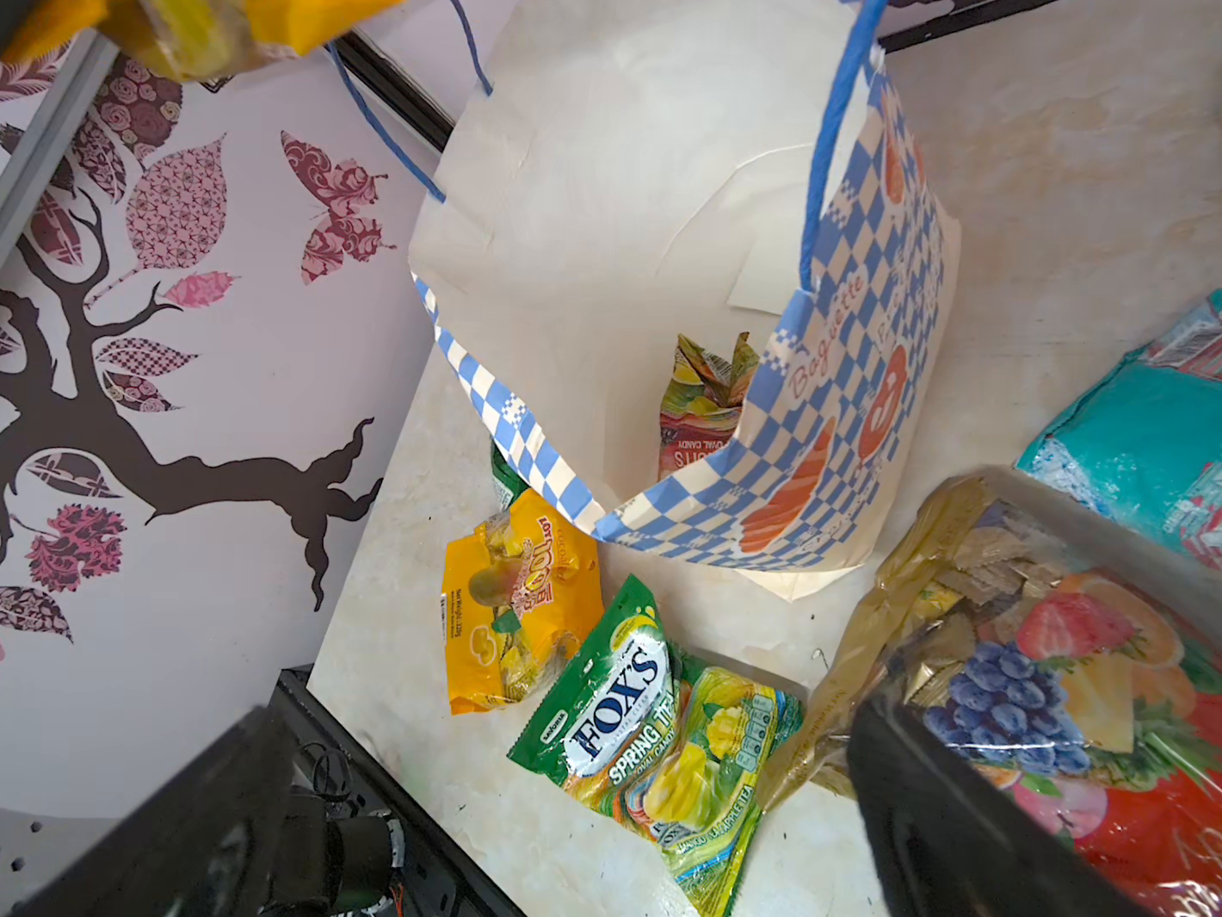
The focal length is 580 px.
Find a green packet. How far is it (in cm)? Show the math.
Position in the image: (652, 733)
Edge pixels: (622, 824), (736, 674)
Size in pixels = √((736 - 622)² + (824 - 674)²) = 188 px
True size ≈ 12.0 cm
Distance from the camera = focal length × true size / size in pixels = 580 × 12.0 / 188 = 37.0 cm
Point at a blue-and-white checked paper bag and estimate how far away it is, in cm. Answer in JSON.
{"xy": [612, 234], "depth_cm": 46.7}
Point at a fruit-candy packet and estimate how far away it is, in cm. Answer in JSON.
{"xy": [520, 574], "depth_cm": 47.3}
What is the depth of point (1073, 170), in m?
0.380
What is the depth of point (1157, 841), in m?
0.215
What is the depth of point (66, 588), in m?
0.590
